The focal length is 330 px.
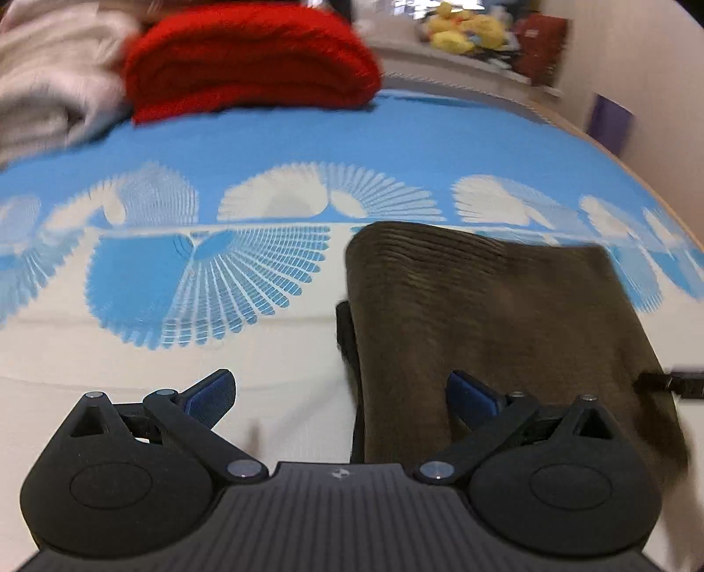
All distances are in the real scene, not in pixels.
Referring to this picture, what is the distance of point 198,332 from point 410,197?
0.316 metres

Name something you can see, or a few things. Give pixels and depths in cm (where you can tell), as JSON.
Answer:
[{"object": "folded red blanket", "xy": [250, 53], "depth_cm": 50.3}, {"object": "brown corduroy pants", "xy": [492, 317], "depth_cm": 20.7}, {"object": "wall", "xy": [650, 79]}, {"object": "bed sheet", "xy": [263, 149], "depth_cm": 48.3}]

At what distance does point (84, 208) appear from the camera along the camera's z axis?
34.4cm

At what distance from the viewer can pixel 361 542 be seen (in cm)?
4.1

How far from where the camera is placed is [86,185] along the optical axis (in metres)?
0.390

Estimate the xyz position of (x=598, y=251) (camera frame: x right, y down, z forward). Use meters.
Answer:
(0.289, -0.050, 0.287)

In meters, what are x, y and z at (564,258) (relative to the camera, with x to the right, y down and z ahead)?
(0.217, -0.036, 0.268)

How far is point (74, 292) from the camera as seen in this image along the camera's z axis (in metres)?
0.254

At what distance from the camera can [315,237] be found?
0.344 metres

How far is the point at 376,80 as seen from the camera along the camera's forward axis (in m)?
0.626

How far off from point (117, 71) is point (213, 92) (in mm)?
276

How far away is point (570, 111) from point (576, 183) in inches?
36.38

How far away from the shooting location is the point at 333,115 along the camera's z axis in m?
0.631

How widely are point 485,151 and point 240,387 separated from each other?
0.640 meters

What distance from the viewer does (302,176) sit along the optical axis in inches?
16.98

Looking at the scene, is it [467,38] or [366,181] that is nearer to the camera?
[366,181]

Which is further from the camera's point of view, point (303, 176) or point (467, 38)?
point (467, 38)

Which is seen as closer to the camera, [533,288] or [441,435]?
[441,435]
